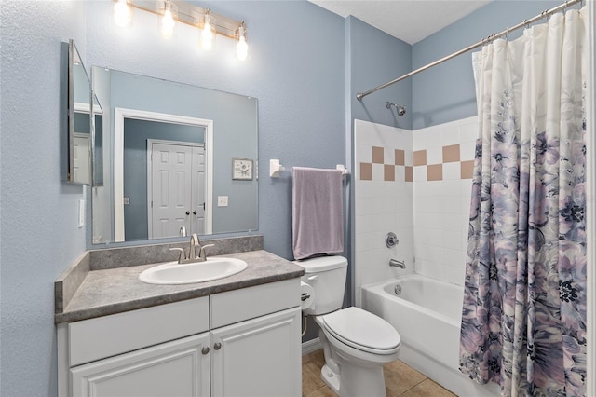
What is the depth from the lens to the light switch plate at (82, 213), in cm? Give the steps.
Opposite edges: (82, 199), (81, 228)
True span across the line of sight ≈ 13.3 cm
Apparent span = √((82 - 81)² + (228 - 199)²) = 29 px
Focal length ≈ 270 px
Depth = focal length × true span / apparent span = 270 × 13.3 / 29 = 123.8 cm
